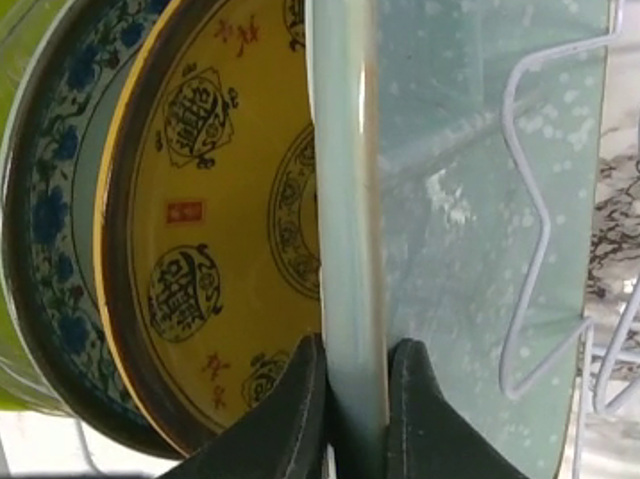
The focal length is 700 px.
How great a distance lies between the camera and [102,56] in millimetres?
157

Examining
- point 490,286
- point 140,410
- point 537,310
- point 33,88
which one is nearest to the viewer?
point 33,88

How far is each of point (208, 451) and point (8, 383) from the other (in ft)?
0.39

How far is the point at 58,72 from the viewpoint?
15.1cm

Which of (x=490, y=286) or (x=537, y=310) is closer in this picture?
(x=490, y=286)

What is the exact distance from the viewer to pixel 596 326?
0.24 m

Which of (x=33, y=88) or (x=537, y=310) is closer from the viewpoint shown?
(x=33, y=88)

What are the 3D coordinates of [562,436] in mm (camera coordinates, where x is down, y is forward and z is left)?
(73, 248, -90)

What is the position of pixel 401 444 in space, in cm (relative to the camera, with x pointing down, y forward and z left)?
(2.6, 8.7, -1.0)

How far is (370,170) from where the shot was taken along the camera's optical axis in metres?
0.11

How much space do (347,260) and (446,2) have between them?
100 millimetres

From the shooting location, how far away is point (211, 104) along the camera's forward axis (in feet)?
0.53

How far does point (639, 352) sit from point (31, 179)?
0.20 m

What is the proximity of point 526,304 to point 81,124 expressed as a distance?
14.5 cm

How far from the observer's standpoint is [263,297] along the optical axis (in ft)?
0.58

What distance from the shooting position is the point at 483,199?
0.20 m

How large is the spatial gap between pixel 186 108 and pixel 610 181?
0.460 ft

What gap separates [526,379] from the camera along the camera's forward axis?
231 millimetres

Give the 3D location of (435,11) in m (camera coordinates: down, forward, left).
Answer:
(-0.058, 0.178, -0.030)

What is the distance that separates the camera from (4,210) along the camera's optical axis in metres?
0.15

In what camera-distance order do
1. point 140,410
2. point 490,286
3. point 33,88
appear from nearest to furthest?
point 33,88, point 140,410, point 490,286

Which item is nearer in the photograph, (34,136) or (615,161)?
(34,136)

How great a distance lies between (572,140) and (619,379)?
91mm
